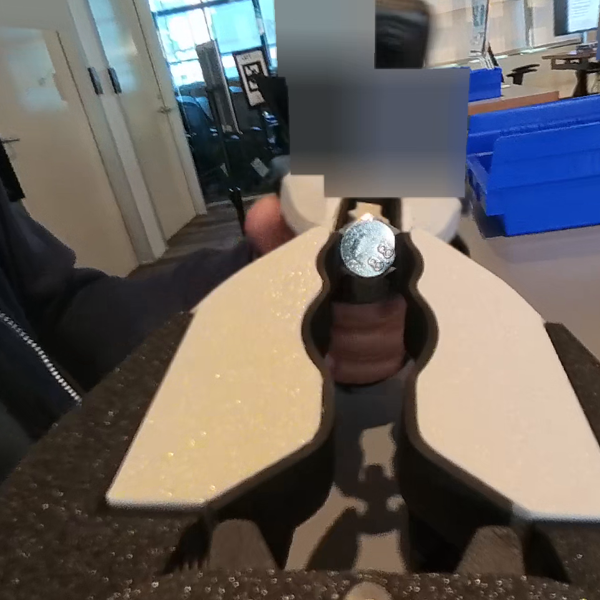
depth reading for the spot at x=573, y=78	448.9 centimetres
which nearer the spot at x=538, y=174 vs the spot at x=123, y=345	the spot at x=123, y=345
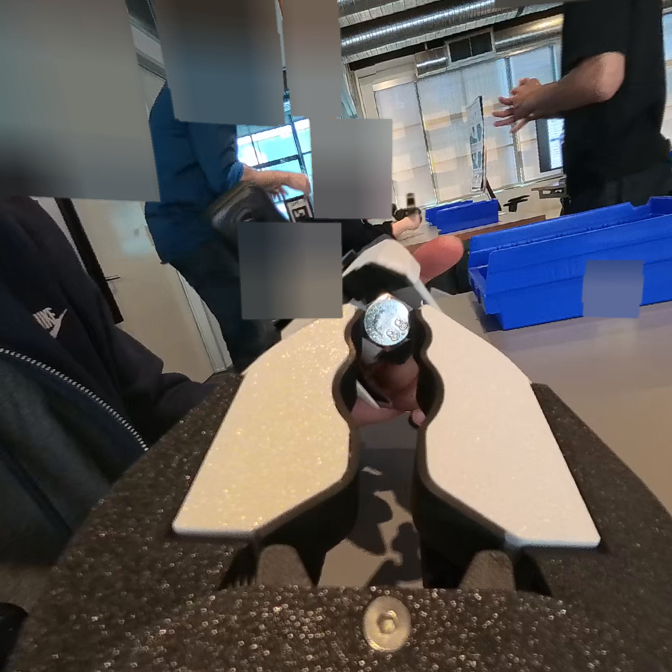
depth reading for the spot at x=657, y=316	41.2 centimetres
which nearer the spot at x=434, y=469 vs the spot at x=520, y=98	the spot at x=434, y=469
